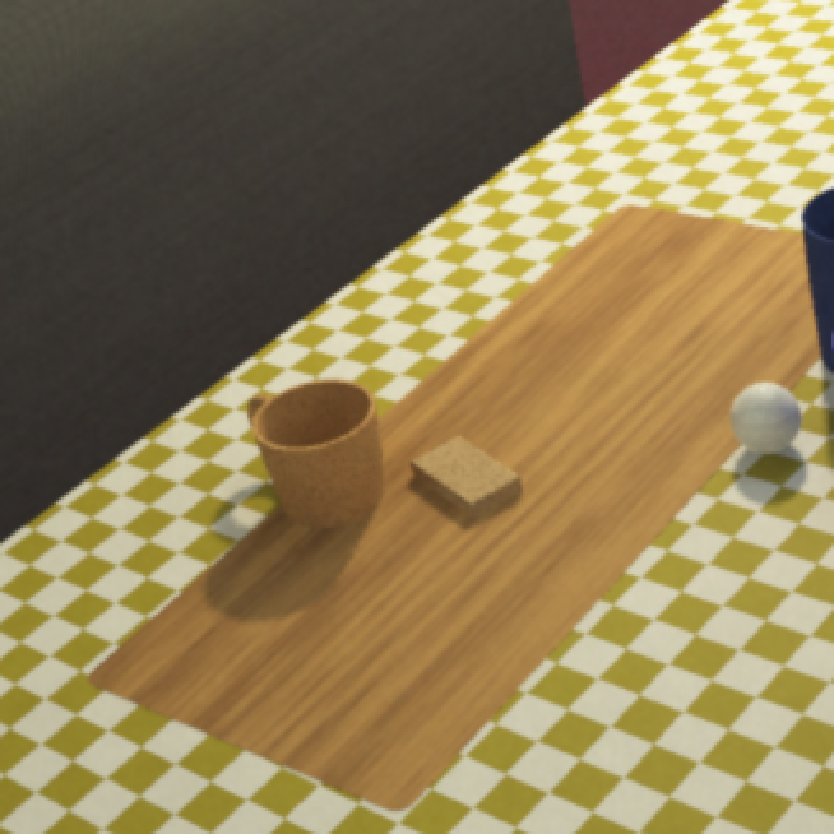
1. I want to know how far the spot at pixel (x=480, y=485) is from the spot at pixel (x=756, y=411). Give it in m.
0.161
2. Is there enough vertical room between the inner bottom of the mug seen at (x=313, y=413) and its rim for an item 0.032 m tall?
Yes.
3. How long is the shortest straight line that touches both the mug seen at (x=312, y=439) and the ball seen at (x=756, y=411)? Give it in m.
0.200
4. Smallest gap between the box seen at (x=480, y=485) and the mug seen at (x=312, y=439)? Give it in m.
0.016
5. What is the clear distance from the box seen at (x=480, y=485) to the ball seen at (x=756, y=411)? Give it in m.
0.122
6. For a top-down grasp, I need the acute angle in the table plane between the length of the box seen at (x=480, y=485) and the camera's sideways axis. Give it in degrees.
56
